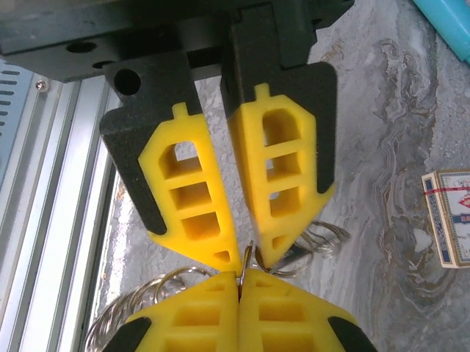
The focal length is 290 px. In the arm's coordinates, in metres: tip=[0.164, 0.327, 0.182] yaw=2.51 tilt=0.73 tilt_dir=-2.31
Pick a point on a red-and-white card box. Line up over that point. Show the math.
Red-and-white card box: pixel (449, 215)
Going straight down, the gripper lands at: (220, 270)
Offset right in the image: about 0.208 m
Offset up in the image: about 0.043 m
Image right, in the arm's axes = (cos(yaw), sin(yaw)) = (cos(2.51), sin(2.51)) = (-0.807, 0.590)
Image up, in the arm's axes = (-sin(yaw), cos(yaw)) = (-0.590, -0.807)
Move = offset right * image right + offset up * image up = 0.208 * (-0.807, 0.590) + 0.043 * (-0.590, -0.807) = (-0.193, 0.088) m
New position = tip + move = (0.164, 0.327) + (-0.193, 0.088) = (-0.029, 0.415) m
Distance to move = sqrt((-0.193)^2 + 0.088^2) = 0.212 m
Lined up before moving (within 0.02 m)? 0.212 >= 0.02, so no
